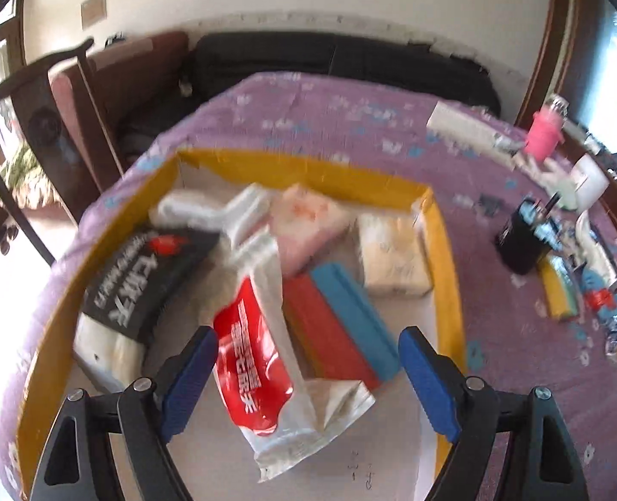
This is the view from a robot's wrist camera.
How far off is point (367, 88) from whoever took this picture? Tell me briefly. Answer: The depth of point (367, 88) is 533 millimetres.
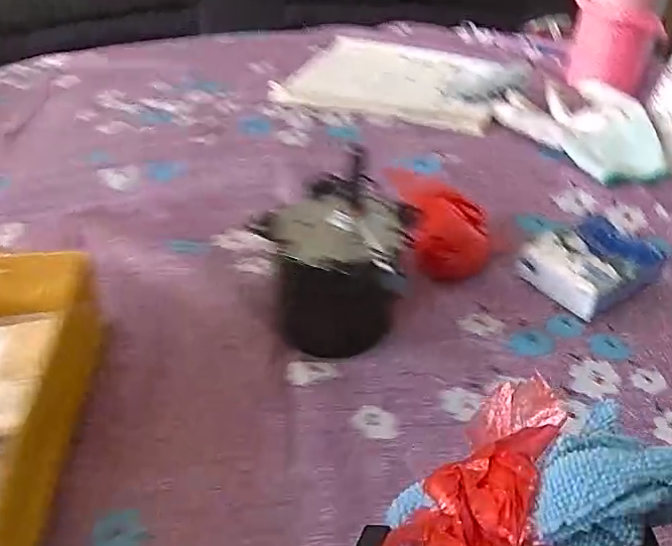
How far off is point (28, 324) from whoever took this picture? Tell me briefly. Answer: The depth of point (28, 324) is 267 millimetres.
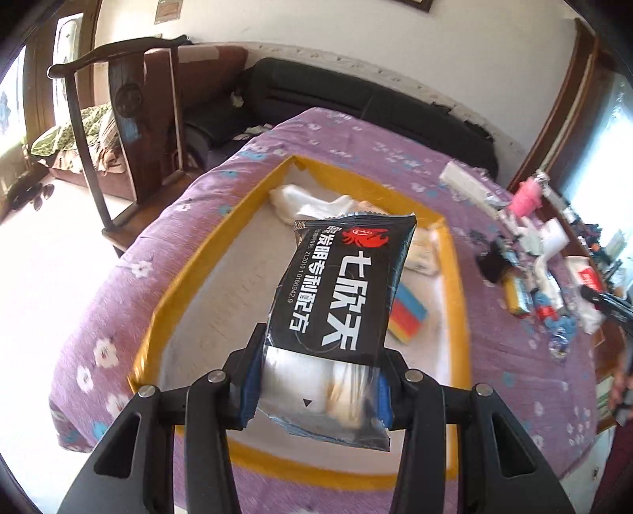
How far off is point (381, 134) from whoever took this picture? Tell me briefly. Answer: The depth of point (381, 134) is 638 millimetres.
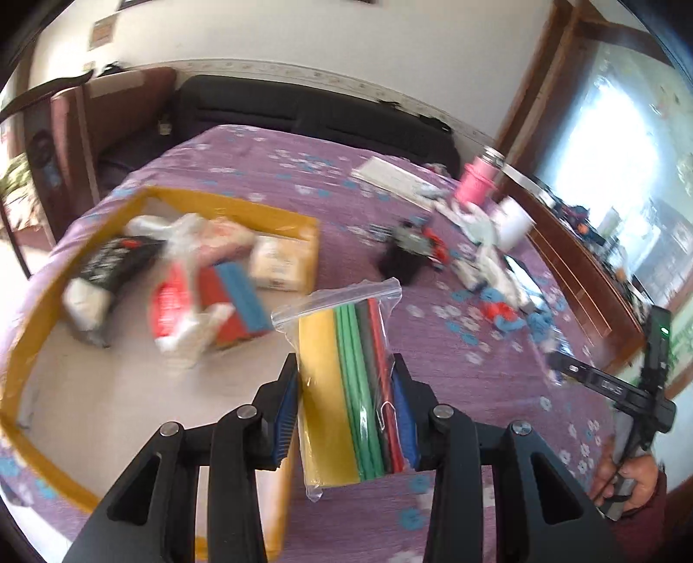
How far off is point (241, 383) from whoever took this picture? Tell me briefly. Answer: The depth of point (241, 383) is 184 millimetres.
